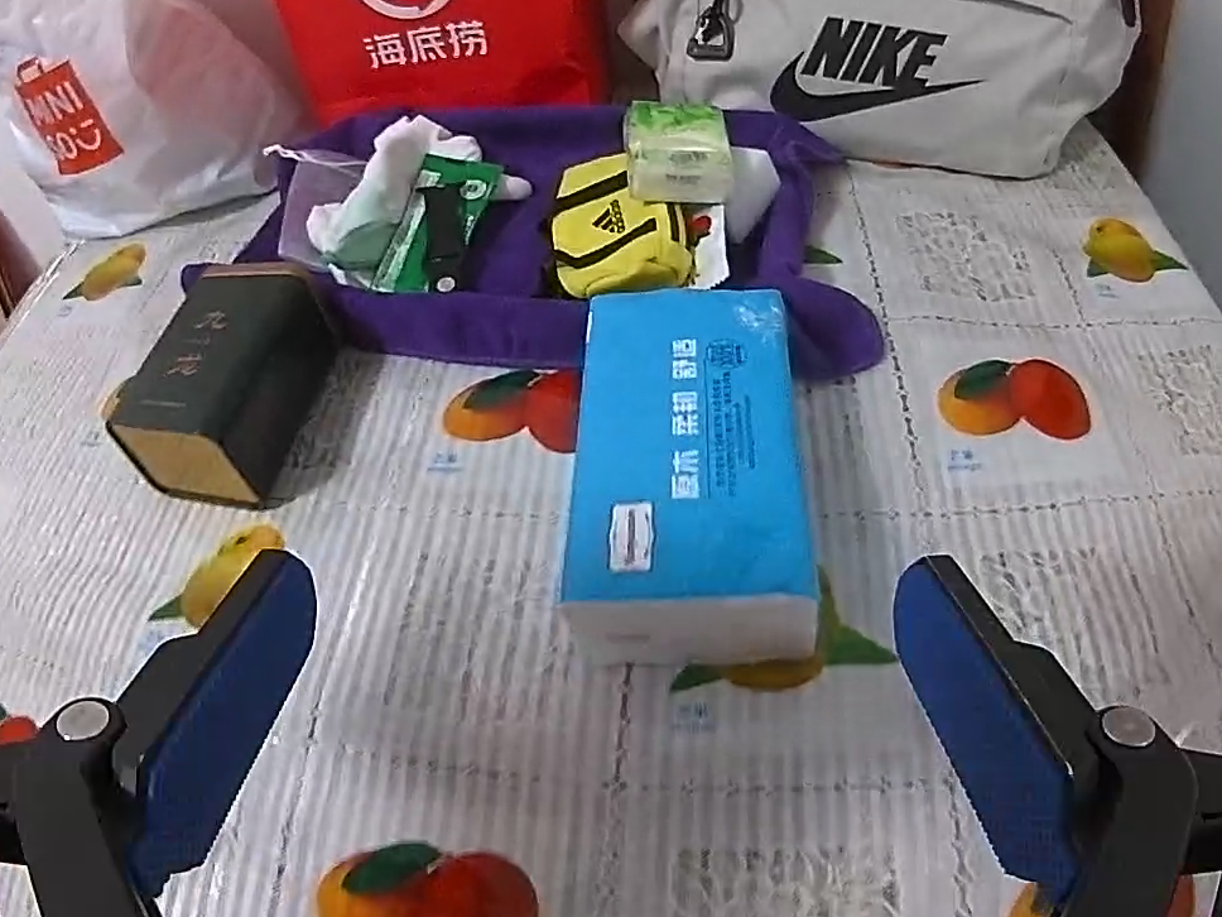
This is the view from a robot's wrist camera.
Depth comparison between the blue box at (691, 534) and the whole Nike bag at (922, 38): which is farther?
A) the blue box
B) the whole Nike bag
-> B
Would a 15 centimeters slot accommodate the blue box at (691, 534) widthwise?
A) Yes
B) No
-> A
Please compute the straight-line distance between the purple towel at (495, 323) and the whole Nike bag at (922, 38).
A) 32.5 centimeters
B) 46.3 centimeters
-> A
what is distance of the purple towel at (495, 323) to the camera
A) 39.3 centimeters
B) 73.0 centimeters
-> A
